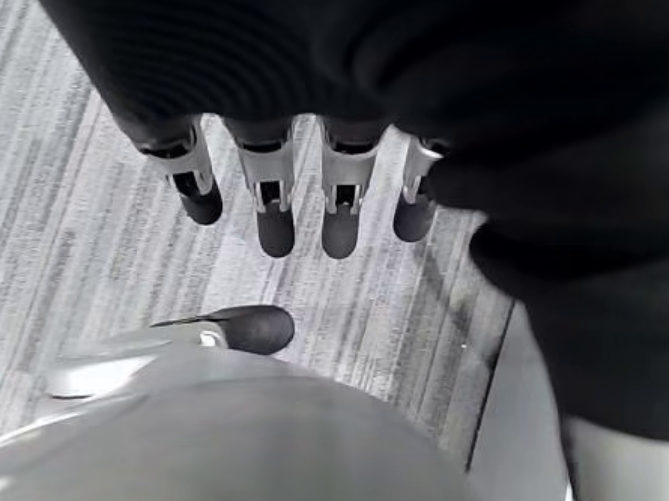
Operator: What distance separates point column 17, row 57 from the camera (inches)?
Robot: 20.3 inches.
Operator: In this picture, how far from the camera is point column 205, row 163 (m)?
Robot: 0.147 meters.
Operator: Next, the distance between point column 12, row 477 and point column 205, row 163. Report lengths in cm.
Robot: 11.2 centimeters.
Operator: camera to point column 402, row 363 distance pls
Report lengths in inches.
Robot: 21.6 inches.
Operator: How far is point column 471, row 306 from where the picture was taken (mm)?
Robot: 574 millimeters.
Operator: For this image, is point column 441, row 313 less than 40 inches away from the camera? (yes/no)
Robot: Yes.
